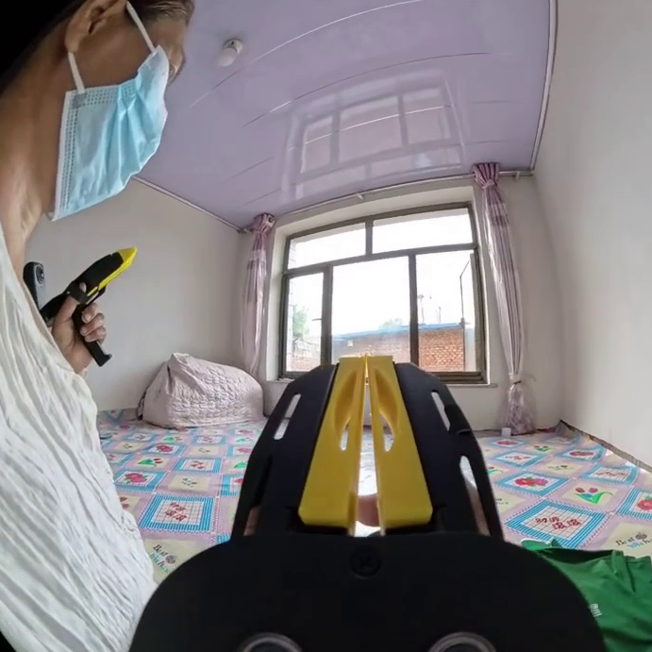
Query: Hey, which is nearer the camera, the spot at column 363, row 215 or the spot at column 559, row 193? Return JSON.
Result: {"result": "spot at column 559, row 193"}
Query: Is the spot at column 187, row 476 or the spot at column 426, row 362 the nearer one? Return JSON.
Result: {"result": "spot at column 187, row 476"}
Query: How far is the spot at column 187, row 476 to the spot at column 291, row 165? (in meters) Return JSON.
Result: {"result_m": 2.66}
Query: What's the z-distance of the spot at column 363, row 206 from the camera? (in meters) Return JSON.
Result: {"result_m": 2.79}
